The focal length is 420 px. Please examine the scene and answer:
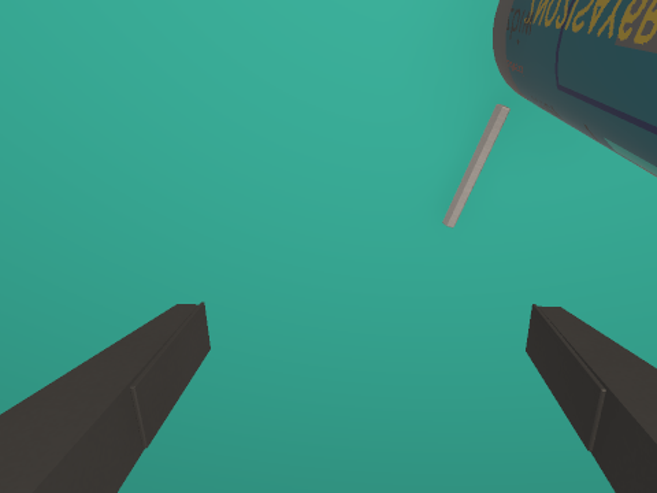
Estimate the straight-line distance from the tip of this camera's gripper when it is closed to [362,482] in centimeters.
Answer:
26.0

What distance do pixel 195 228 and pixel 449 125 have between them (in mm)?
122

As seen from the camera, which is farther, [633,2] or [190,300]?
[190,300]

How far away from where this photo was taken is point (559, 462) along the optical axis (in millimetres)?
292

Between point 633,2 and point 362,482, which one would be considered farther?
point 362,482

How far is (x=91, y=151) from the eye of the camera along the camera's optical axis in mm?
182

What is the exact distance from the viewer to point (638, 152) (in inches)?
3.30

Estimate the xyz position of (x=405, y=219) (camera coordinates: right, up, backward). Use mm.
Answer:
(36, 12, -193)

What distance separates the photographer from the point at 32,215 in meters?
0.198

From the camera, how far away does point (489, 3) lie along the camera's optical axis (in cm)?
14.7

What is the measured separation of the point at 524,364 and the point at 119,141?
0.239 m

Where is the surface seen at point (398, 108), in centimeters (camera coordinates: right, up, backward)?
(2.9, 5.5, -16.7)

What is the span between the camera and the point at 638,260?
0.660 ft

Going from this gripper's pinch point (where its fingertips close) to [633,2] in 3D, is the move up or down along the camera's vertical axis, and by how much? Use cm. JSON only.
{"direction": "up", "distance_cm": 6.6}

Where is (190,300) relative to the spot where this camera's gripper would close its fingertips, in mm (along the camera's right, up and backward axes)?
(-78, -9, -124)

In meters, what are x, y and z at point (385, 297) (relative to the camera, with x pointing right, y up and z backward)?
(0.030, -0.027, -0.217)

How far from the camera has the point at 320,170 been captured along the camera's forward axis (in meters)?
0.182

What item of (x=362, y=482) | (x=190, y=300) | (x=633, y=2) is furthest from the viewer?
(x=362, y=482)

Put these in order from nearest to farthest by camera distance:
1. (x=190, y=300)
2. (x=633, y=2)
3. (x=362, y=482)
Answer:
1. (x=633, y=2)
2. (x=190, y=300)
3. (x=362, y=482)

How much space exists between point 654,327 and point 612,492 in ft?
0.578

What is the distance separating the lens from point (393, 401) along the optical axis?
260mm

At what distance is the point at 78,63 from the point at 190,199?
6.2 centimetres

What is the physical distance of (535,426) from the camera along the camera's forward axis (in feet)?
0.890

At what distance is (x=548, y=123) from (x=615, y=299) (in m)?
0.112

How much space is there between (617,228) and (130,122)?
0.222m
